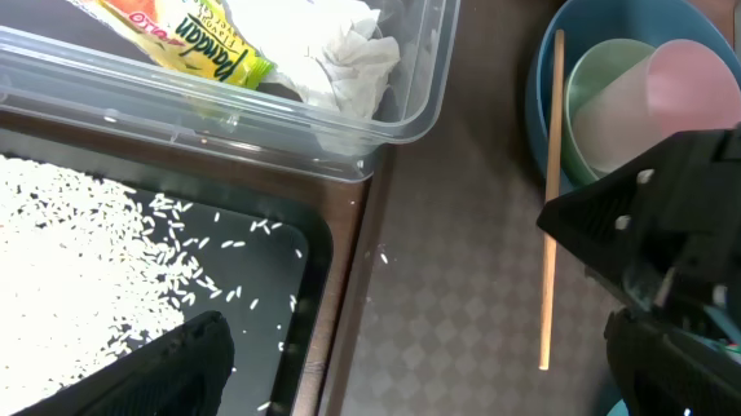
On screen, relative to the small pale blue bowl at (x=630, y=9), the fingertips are lower.
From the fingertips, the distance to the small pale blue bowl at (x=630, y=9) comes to 335 mm.
